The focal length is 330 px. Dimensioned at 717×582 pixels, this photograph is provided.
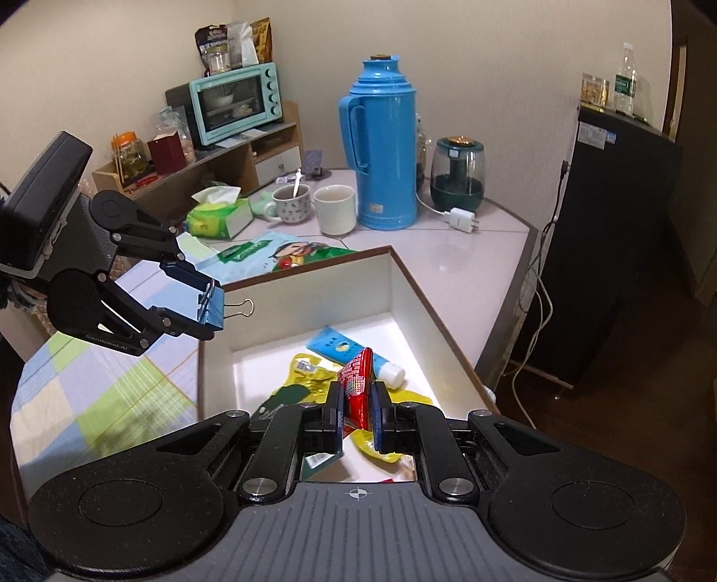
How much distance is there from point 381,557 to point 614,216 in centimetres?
91.9

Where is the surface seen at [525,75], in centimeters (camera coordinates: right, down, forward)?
(52.9, -74.0, 76.5)

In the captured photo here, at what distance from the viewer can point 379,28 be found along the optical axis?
0.913 meters

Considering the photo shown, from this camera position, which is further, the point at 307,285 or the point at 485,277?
the point at 485,277

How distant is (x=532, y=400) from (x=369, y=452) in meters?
1.062

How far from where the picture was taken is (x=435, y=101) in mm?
1013

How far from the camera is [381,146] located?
1.847 ft

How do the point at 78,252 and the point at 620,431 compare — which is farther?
the point at 620,431

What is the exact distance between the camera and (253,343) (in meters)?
0.462

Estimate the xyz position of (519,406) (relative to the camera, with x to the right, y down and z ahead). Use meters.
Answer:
(0.598, 0.355, 1.101)

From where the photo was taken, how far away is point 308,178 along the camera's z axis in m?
0.894

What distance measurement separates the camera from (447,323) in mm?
488

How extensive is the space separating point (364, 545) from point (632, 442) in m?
1.504

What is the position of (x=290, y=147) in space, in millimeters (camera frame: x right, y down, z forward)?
(-320, -778, 1448)

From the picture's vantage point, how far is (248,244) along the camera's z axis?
657 mm

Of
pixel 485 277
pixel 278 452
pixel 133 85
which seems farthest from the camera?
pixel 133 85

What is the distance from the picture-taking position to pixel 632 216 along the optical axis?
1.969 feet

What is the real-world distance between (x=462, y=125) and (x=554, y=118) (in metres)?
0.334

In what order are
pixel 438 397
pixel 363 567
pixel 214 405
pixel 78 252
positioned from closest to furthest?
pixel 363 567 < pixel 78 252 < pixel 214 405 < pixel 438 397

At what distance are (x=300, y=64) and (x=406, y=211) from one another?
1.086m

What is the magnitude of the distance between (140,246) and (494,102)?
112.2 cm

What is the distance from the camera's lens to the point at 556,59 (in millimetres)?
661

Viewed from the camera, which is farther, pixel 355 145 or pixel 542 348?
pixel 542 348
